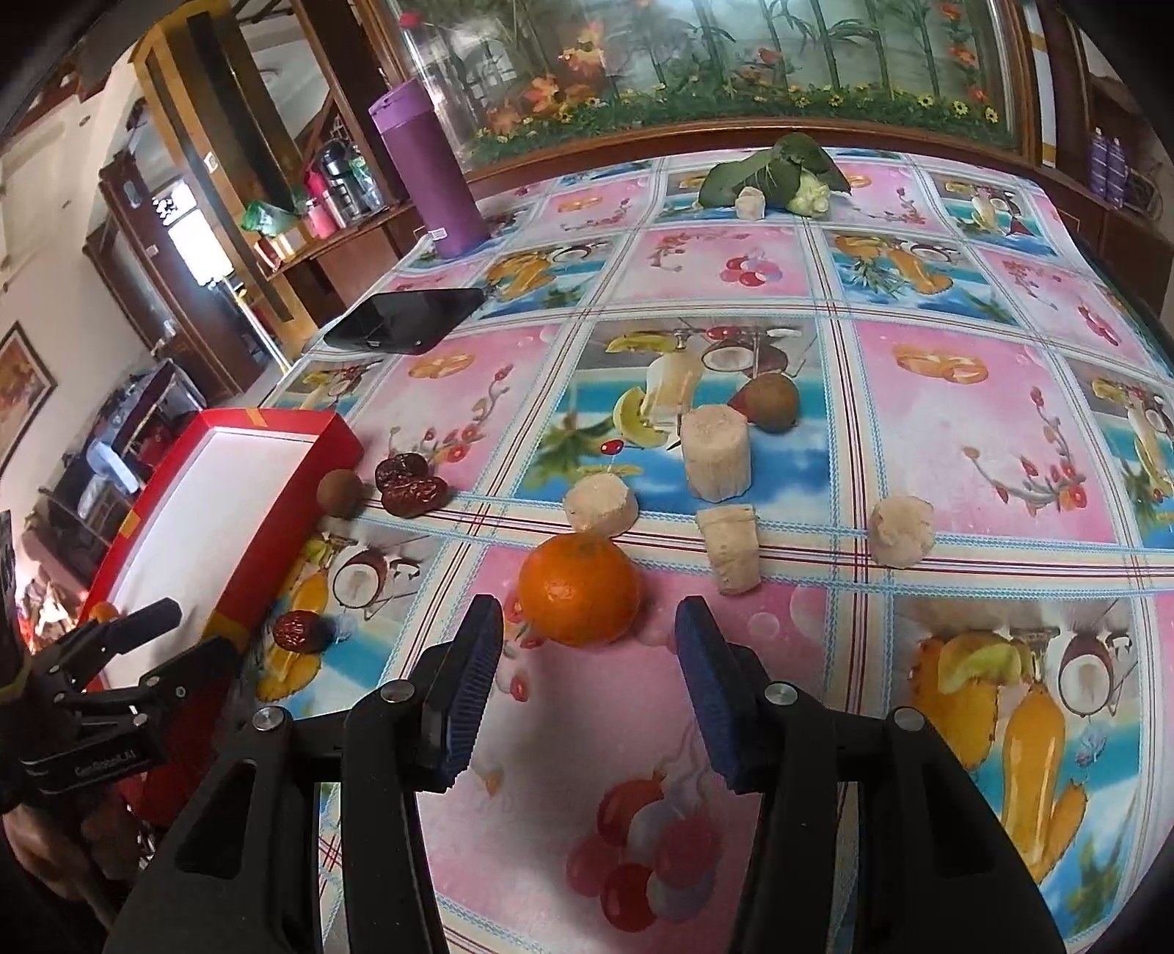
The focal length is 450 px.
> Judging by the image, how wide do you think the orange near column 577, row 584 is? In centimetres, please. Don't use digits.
Three centimetres.
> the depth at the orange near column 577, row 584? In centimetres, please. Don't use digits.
Twelve centimetres.
